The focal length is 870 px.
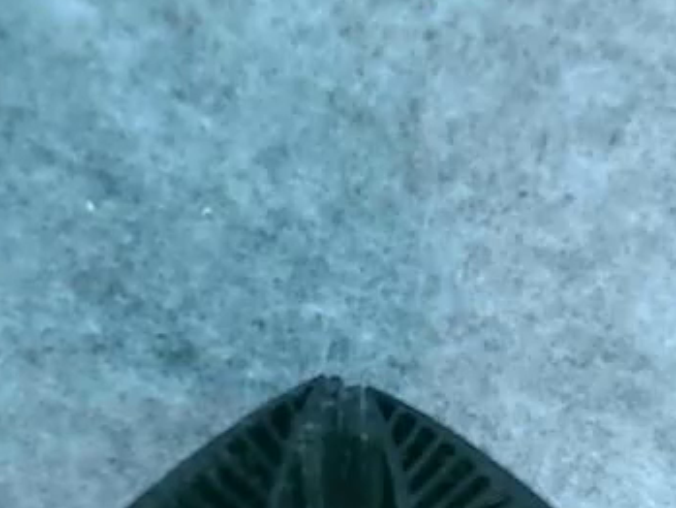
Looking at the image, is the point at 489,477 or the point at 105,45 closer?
the point at 489,477

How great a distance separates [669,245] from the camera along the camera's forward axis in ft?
0.40

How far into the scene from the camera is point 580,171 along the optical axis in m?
0.12

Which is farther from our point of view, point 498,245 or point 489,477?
point 498,245

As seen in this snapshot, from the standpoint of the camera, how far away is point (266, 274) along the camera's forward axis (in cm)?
12.5

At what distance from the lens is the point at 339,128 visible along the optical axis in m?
0.12

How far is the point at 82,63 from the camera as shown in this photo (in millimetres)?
123

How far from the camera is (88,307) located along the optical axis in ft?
0.41

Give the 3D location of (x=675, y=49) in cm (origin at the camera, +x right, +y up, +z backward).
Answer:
(4.7, 2.9, -11.9)

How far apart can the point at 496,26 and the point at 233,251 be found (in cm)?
4.8

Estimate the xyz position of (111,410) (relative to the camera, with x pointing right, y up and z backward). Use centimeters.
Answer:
(-3.2, -2.2, -12.8)

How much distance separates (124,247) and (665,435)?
83 mm

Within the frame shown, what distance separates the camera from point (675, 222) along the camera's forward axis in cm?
12.2

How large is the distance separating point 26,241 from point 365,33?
0.06 meters

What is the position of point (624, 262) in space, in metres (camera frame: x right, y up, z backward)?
(0.041, -0.001, -0.123)

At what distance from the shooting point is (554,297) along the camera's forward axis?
0.408ft

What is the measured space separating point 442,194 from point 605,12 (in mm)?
34

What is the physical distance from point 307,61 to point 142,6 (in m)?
0.02

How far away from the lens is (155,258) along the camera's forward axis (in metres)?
0.12

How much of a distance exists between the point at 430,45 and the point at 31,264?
63mm
